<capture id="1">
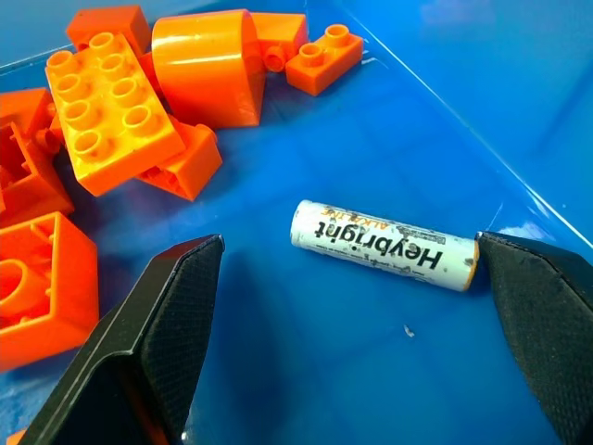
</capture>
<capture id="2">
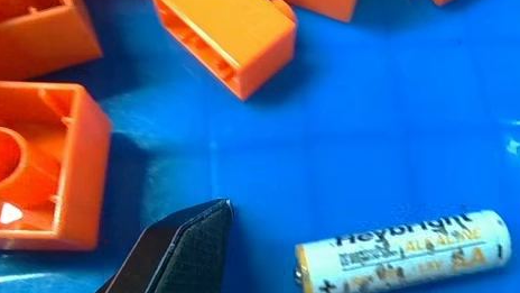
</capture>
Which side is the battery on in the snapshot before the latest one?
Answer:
right
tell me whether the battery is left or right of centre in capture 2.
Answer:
right
